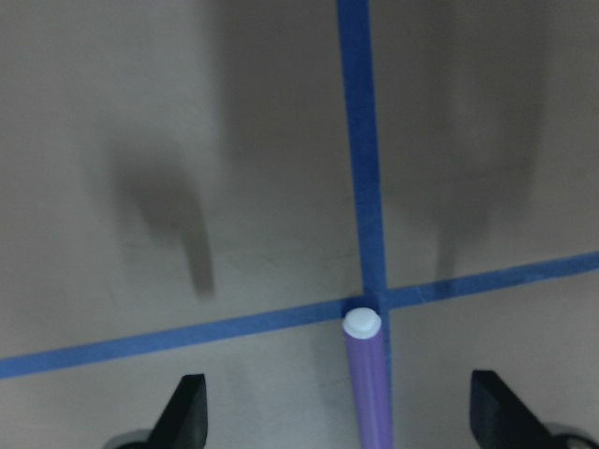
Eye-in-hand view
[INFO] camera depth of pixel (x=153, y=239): 0.16 m
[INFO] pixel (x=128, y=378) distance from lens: 0.18 m
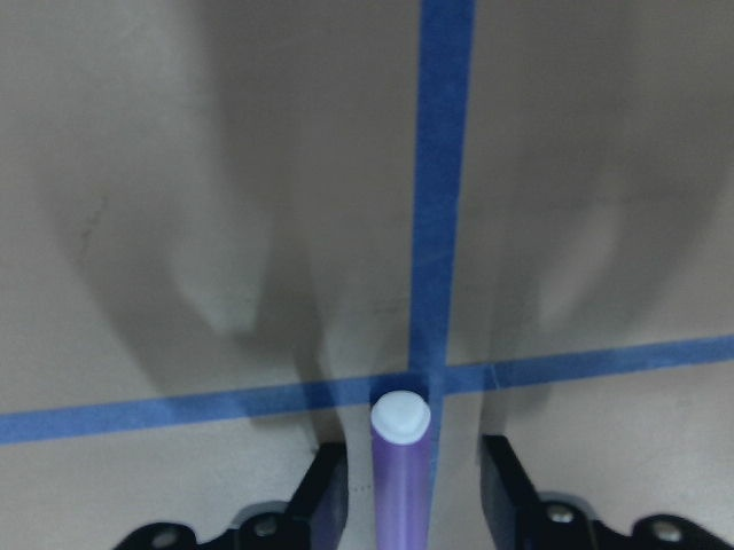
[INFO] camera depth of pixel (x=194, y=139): 0.10 m
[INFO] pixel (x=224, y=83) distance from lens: 0.10 m
